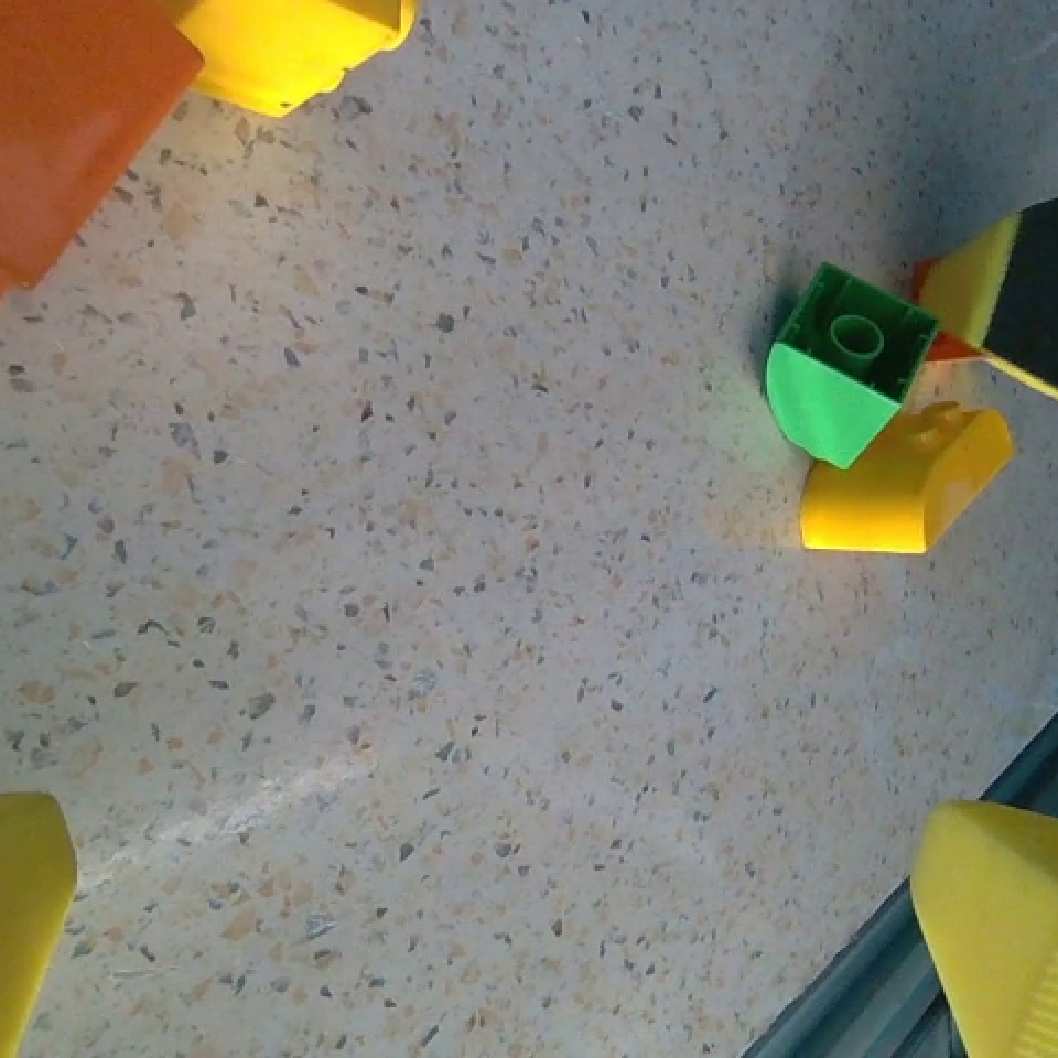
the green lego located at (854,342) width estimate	32mm
